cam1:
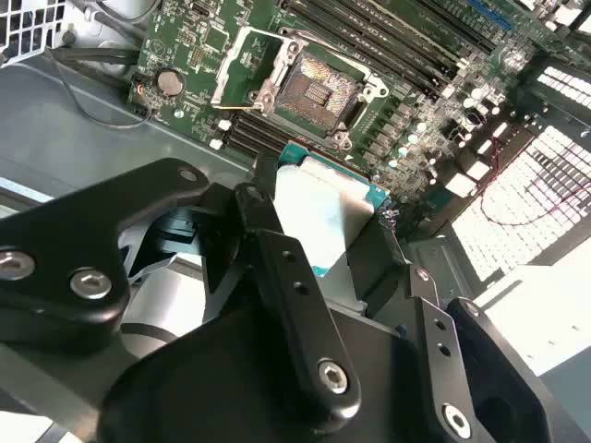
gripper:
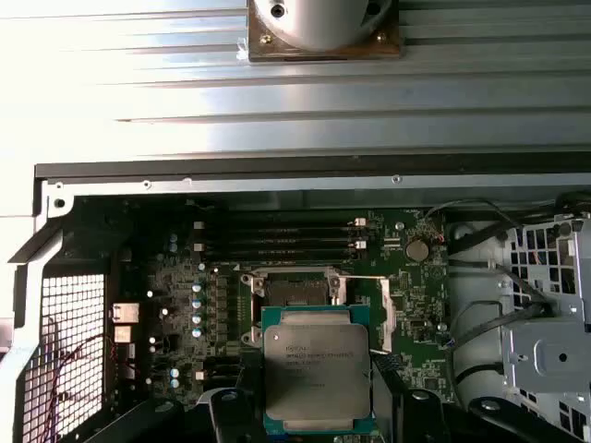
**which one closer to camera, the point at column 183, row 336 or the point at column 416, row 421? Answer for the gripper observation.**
the point at column 416, row 421

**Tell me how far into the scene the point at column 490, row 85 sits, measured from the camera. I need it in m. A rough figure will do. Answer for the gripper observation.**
approximately 0.36 metres

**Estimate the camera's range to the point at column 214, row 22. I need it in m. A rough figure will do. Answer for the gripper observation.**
approximately 0.38 metres

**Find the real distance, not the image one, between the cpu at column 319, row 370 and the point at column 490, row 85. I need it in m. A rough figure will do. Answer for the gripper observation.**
approximately 0.35 metres

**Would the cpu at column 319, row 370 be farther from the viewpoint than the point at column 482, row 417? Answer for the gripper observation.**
yes

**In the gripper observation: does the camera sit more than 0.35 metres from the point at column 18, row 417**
no

